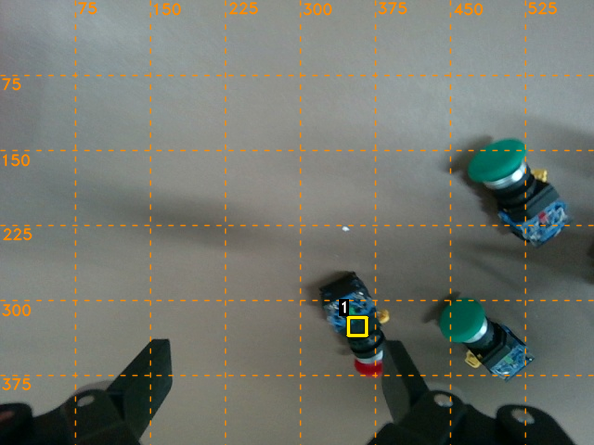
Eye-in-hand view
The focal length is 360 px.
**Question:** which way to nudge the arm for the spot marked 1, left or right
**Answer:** Right

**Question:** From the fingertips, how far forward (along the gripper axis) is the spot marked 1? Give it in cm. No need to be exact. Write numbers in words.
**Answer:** Eleven centimetres

